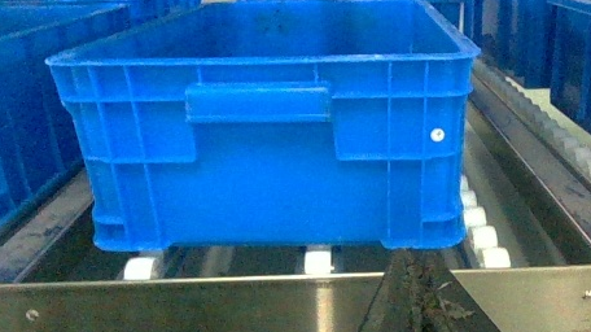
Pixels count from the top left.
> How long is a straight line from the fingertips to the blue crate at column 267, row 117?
0.283 meters
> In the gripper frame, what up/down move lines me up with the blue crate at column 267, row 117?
0.093 meters down
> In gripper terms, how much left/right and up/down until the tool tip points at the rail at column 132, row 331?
0.183 meters to the left; 0.239 meters down
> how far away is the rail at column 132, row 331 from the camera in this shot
0.387 meters
